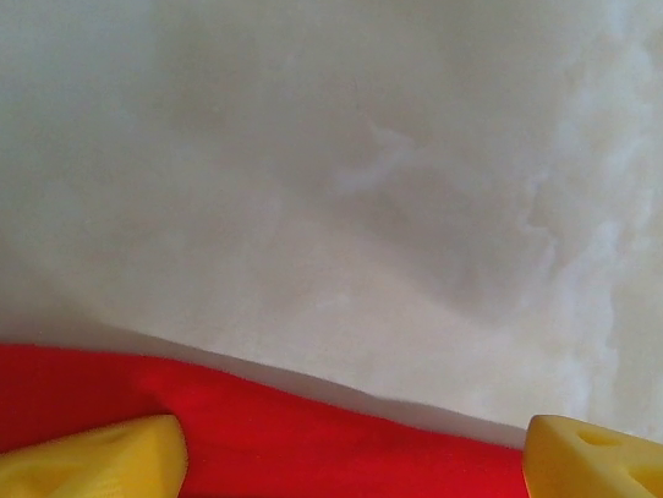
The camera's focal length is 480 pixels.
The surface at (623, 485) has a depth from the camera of 2.5 in.
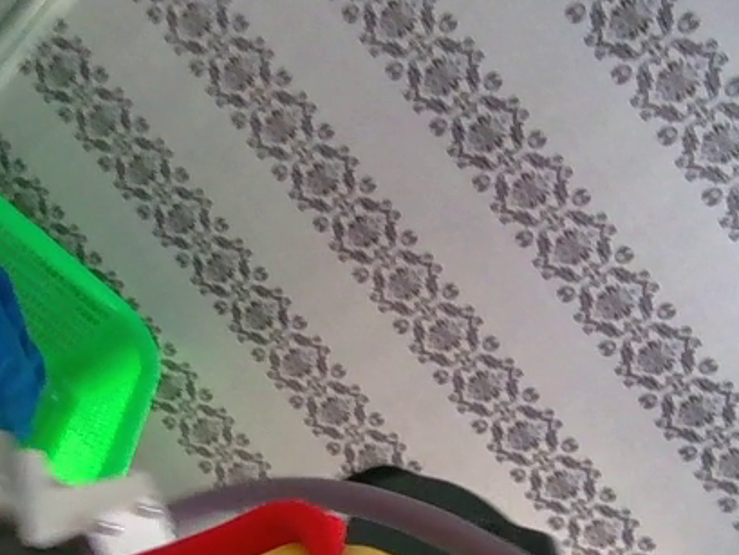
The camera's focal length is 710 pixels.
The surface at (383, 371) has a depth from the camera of 26.4 in.
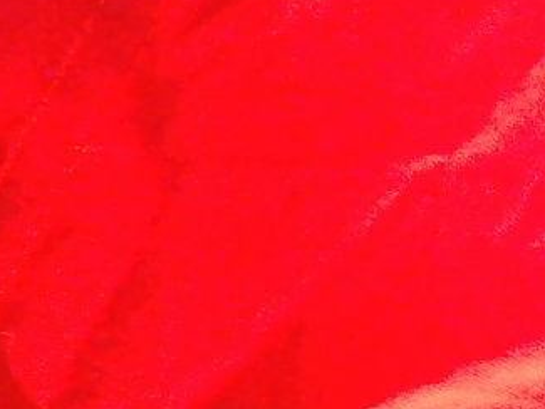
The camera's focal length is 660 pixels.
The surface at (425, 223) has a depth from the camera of 4.0 in.
